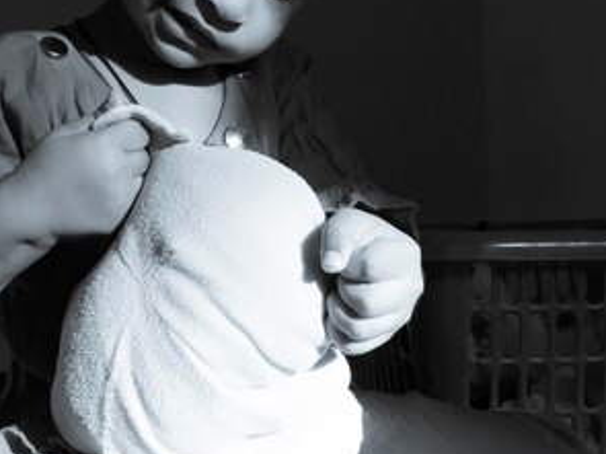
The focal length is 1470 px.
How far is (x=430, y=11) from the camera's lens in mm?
1984

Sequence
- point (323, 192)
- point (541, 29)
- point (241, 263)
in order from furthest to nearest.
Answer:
point (541, 29) → point (323, 192) → point (241, 263)

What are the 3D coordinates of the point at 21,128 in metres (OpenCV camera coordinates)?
(-0.17, -0.06, 0.87)

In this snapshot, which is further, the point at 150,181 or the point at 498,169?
the point at 498,169

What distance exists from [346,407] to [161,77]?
0.25m

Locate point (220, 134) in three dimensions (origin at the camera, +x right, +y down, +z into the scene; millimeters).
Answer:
(-52, -59, 933)

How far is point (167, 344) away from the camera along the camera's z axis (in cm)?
74

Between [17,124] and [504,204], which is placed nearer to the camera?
[17,124]

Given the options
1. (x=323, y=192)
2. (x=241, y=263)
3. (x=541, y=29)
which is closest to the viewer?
(x=241, y=263)

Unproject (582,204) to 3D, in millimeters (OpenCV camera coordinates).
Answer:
(373, -30, 1961)

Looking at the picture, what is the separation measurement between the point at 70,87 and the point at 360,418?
26cm

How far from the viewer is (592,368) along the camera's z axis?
3.82ft

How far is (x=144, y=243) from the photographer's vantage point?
0.76 meters

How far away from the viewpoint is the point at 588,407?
109cm

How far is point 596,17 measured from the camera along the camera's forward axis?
1.91 metres

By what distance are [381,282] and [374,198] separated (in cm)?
23

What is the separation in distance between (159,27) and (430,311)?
34 cm

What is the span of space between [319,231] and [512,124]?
130 cm

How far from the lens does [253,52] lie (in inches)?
34.4

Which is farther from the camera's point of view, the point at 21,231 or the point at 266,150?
the point at 266,150

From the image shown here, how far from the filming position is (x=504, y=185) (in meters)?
2.06

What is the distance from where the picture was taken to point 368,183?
1.00 metres

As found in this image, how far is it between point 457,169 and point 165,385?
4.38ft
